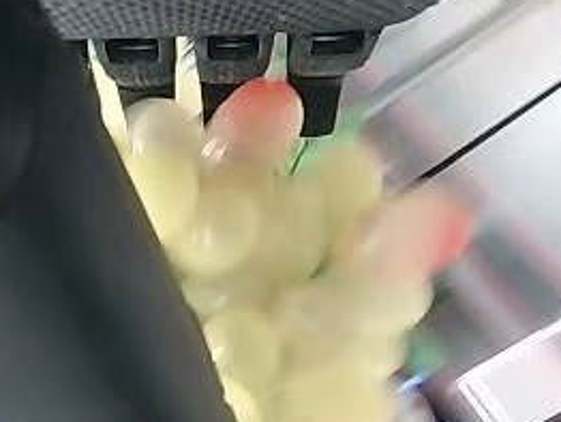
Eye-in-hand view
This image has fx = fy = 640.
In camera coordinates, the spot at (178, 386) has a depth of 8 cm.
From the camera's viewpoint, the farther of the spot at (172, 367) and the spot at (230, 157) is the spot at (230, 157).
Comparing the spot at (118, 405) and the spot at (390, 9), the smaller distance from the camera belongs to the spot at (118, 405).
